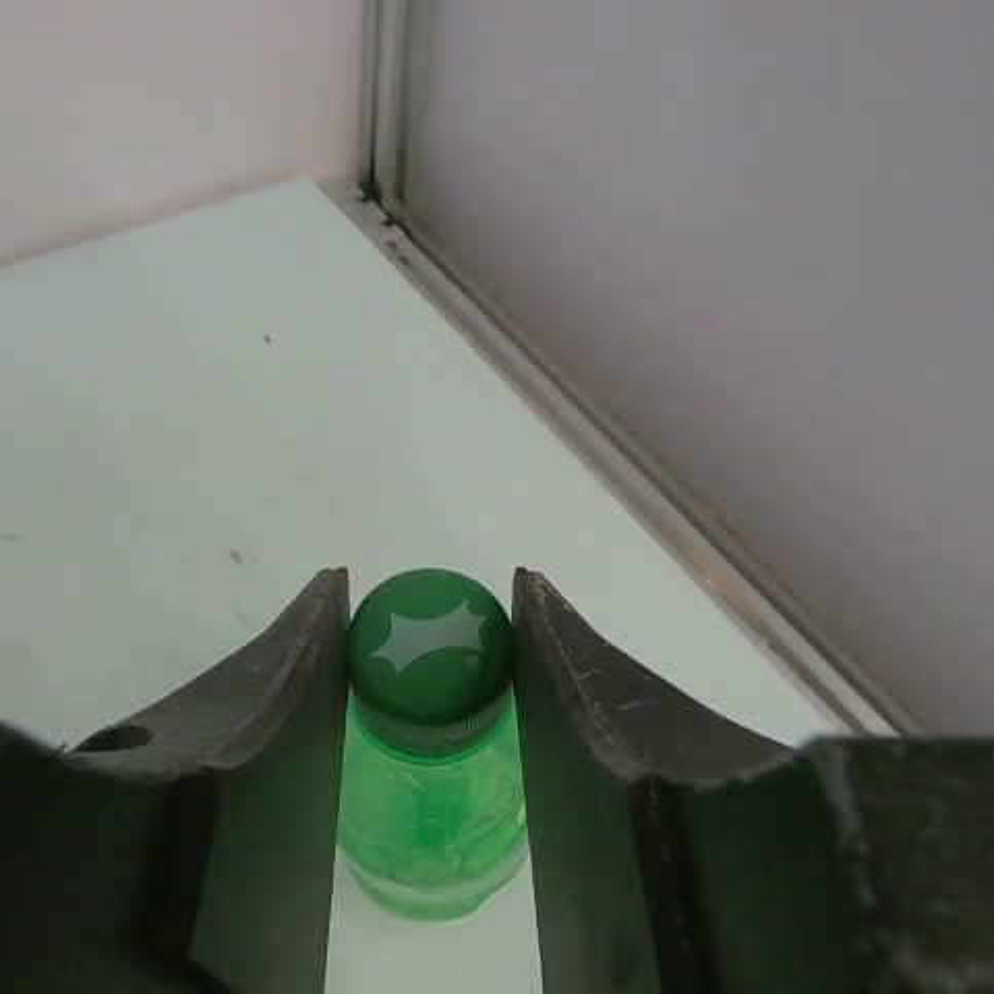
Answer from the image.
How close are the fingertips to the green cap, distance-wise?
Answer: 17 millimeters
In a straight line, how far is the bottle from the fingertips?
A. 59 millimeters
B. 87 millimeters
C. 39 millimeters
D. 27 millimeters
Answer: A
